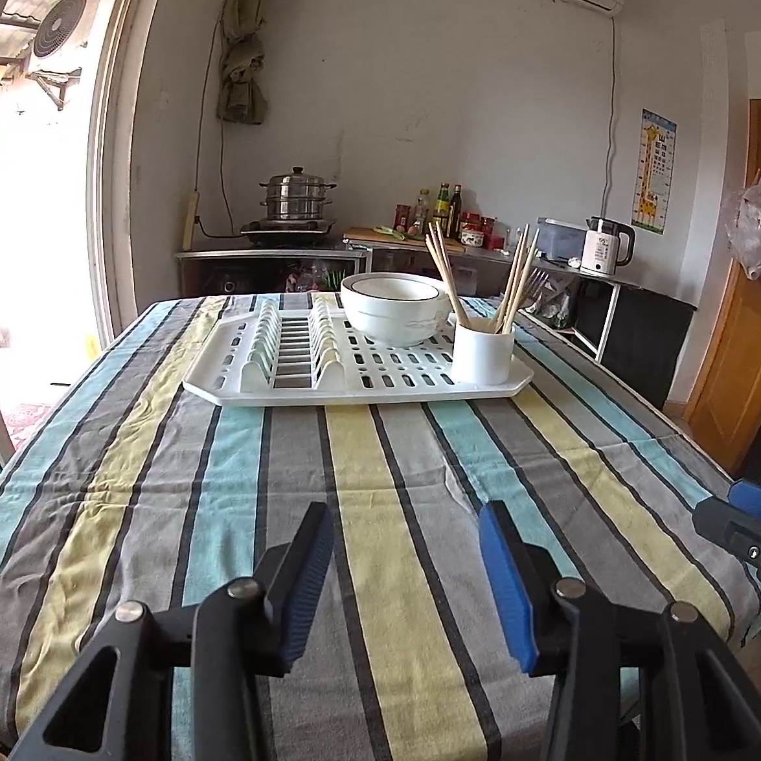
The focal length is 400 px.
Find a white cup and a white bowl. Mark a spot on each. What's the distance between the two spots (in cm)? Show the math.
White cup: pixel (480, 353), depth ≈ 41.8 cm
White bowl: pixel (397, 309), depth ≈ 46.0 cm
Offset across the image ≈ 10.6 cm
Depth offset = 46.0 - 41.8 = 4.2 cm
Straight-line distance = √(offset across the image² + depth offset²) = √(10.6² + 4.2²) = 11.4 cm
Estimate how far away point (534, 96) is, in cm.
136.5
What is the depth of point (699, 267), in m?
1.610
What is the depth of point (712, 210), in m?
1.426
